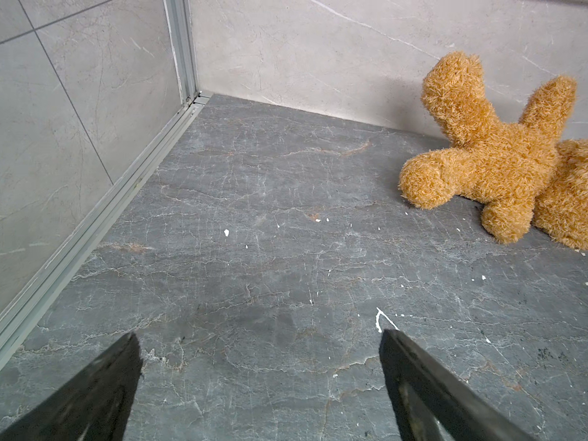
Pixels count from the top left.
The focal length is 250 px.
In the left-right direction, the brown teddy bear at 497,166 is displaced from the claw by 325 mm right.
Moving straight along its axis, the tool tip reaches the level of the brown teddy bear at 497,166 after 268 mm.
